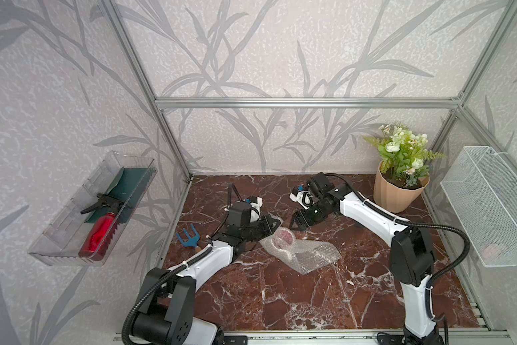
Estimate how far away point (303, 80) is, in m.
0.916
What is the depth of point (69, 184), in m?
0.625
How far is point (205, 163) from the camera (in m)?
1.221
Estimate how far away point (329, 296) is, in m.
0.860
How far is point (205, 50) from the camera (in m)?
0.834
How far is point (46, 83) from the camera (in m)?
0.566
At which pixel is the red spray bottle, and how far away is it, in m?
(103, 229), 0.609 m
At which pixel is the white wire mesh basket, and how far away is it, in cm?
(510, 228), 62.4 cm
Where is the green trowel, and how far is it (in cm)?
(126, 190), 73.7 cm
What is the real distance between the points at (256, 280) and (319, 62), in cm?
81.5
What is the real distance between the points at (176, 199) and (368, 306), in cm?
96.1
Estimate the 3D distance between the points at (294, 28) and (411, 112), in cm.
57.3
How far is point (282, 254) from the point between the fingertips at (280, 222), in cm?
11.4
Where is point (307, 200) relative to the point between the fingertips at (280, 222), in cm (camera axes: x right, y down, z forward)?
9.2, -8.0, -4.9
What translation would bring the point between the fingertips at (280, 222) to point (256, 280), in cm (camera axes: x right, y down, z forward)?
-9.0, 21.2, 1.1
